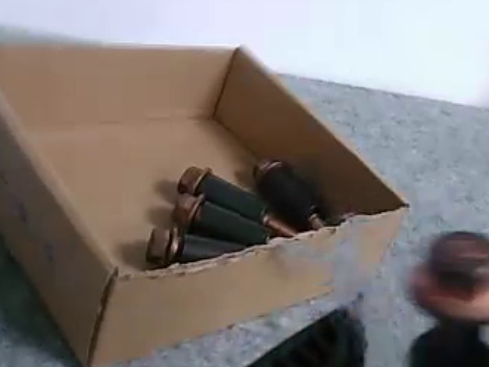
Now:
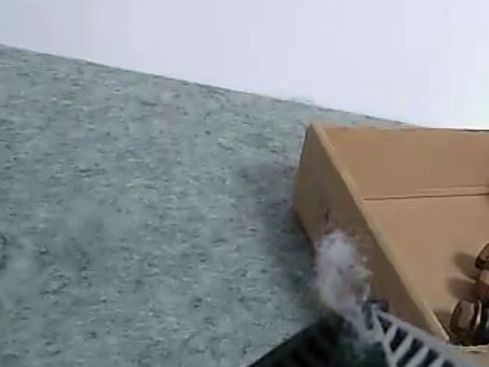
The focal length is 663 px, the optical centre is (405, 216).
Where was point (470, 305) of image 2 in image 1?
[165, 232]
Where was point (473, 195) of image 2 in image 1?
[180, 119]
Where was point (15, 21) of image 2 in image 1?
out of view
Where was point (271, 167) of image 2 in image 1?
out of view
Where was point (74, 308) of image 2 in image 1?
out of view
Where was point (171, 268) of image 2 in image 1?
out of view
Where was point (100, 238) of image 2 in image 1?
out of view
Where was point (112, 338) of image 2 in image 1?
out of view
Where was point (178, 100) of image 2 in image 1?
out of view
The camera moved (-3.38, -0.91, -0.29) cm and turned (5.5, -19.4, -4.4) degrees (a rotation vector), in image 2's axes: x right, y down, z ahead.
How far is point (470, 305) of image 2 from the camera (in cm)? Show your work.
Match in image 1: (165, 232)
Lens distortion: small
With the camera's turn undone = (165, 232) rotated by (-5.5, 19.4, 4.4) degrees = (396, 285)
Shift in x = 396 - 470 = -74 px
Pixels from centre = 396 - 405 = -9 px
Depth = (focal length * move right - pixels from centre * move ahead) / shift = (663 * (-3.38) - (-9) * (-0.29)) / (-74) = (-2240.94 - 2.61) / (-74) = -2243.55 / (-74) = 30.3 cm
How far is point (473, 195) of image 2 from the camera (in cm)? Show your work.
Match in image 1: (180, 119)
Lens distortion: small
With the camera's turn undone = (180, 119) rotated by (-5.5, 19.4, 4.4) degrees = (419, 180)
Shift in x = 419 - 473 = -54 px
Pixels from centre = 419 - 405 = 14 px
Depth = (focal length * move right - pixels from centre * move ahead) / shift = (663 * (-3.38) - 14 * (-0.29)) / (-54) = (-2240.94 - (-4.06)) / (-54) = -2236.88 / (-54) = 41.4 cm
